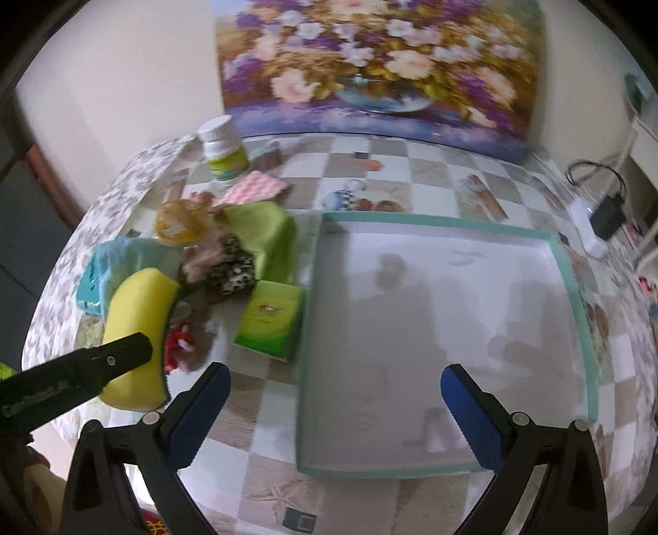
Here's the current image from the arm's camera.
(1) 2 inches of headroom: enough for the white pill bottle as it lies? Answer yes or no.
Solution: No.
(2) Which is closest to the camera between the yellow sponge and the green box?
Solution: The yellow sponge.
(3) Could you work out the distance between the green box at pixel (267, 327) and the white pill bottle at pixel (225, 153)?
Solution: 9.9 inches.
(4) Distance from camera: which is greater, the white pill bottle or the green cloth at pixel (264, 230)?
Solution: The white pill bottle.
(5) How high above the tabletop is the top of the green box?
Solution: 0.9 inches.
